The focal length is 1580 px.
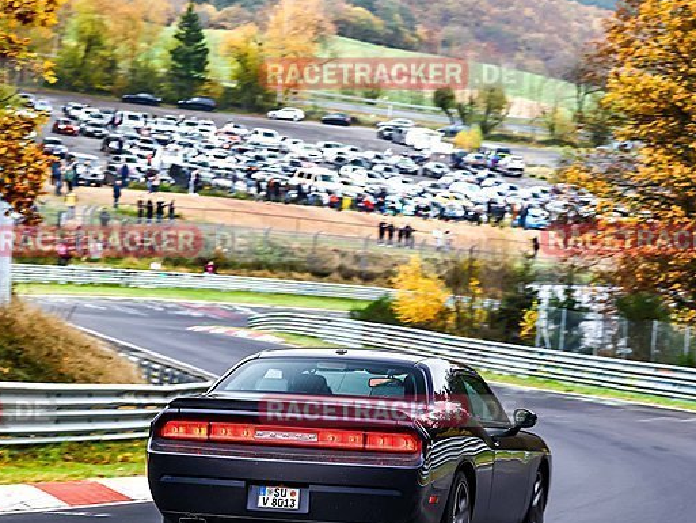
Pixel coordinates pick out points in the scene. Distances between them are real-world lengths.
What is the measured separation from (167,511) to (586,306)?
115 feet

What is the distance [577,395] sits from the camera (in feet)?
128

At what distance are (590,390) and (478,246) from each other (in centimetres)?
1195

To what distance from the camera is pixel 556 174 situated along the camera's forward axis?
1750 inches

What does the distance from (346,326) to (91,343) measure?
25688mm

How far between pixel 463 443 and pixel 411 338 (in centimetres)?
3627

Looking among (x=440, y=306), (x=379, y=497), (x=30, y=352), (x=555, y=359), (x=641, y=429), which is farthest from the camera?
(x=440, y=306)

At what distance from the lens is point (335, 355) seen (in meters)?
11.0

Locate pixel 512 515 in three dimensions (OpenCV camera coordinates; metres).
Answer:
(1.25, 1.93, 11.99)

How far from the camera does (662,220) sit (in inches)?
1634

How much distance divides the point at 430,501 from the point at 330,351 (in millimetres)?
1651

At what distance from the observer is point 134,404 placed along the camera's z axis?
68.6ft

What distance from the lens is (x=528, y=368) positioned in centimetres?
4285

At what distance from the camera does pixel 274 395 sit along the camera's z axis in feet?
34.3

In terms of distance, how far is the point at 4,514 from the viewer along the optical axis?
1353cm

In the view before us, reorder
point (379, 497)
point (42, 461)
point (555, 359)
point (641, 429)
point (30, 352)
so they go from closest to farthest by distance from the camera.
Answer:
point (379, 497)
point (42, 461)
point (30, 352)
point (641, 429)
point (555, 359)

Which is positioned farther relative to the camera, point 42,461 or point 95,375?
point 95,375

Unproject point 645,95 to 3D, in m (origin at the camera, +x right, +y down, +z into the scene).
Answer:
(7.93, -4.42, 41.95)

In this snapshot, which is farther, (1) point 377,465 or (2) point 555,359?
(2) point 555,359

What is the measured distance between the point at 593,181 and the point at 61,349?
2259 centimetres

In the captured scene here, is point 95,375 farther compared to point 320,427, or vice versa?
point 95,375

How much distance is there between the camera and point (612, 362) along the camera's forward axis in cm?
4030

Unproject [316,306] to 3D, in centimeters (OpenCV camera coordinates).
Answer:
(-142, 204, 7174)
